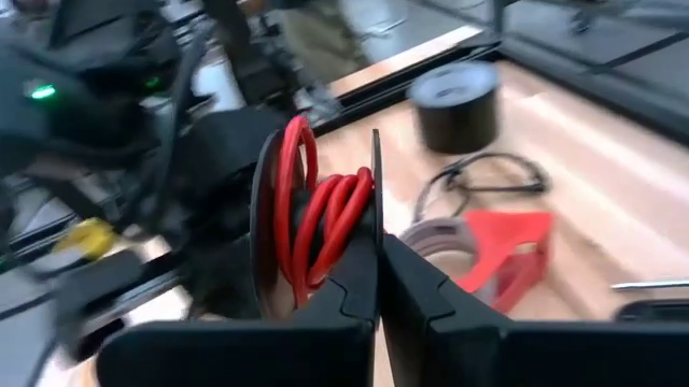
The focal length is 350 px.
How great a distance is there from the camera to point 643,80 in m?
1.54

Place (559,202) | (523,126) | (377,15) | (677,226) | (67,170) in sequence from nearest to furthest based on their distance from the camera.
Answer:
1. (67,170)
2. (677,226)
3. (559,202)
4. (523,126)
5. (377,15)

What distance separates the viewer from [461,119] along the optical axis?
15.77 inches

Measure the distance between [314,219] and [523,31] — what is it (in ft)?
8.74

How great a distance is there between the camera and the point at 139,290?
0.17 m

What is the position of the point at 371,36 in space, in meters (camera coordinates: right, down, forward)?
(0.259, -1.412, 3.151)

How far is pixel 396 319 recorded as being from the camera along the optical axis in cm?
7.7

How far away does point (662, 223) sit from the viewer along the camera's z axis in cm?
29.0

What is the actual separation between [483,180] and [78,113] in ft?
1.19

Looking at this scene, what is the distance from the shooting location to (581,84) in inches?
17.18

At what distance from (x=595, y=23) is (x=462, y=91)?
90.54 inches

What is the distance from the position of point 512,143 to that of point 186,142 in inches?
14.57

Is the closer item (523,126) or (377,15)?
(523,126)

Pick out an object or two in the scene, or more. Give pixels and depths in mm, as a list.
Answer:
- spool (311, 219): 107 mm

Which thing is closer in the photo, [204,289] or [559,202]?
[204,289]

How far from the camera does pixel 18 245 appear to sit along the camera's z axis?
615 millimetres

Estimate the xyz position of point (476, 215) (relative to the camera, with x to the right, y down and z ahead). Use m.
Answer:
(0.110, 0.020, 0.287)

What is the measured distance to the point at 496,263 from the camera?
0.819ft
